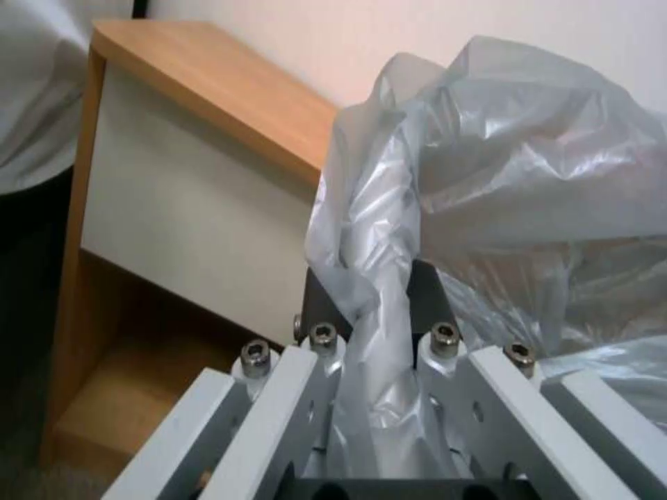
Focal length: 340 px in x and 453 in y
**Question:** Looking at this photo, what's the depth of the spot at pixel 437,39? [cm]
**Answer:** ~58.3 cm

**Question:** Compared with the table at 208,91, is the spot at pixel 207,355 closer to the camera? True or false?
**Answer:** false

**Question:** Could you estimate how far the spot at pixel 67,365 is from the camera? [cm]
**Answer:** ~39.6 cm

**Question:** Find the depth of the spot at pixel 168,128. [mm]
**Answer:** ~292 mm

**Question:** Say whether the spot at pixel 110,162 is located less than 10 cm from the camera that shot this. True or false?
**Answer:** false

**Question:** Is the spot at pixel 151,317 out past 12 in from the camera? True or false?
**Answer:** true

